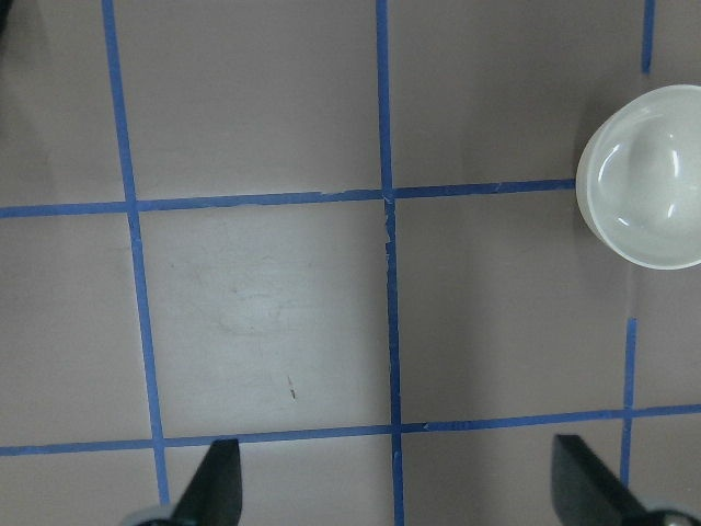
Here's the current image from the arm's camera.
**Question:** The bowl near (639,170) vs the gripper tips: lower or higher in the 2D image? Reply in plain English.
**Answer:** In the 2D image, the bowl near (639,170) appears higher than the gripper tips.

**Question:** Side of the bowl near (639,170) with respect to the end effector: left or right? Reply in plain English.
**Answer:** To line up with the bowl near (639,170), the gripper must shift right.

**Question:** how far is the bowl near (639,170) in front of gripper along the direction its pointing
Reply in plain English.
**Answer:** The bowl near (639,170) lies ahead of the gripper tips, along the gripper axis, by 34.0 centimetres.

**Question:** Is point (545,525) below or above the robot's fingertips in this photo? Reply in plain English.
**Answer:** In the photo, point (545,525) is below the robot's fingertips.

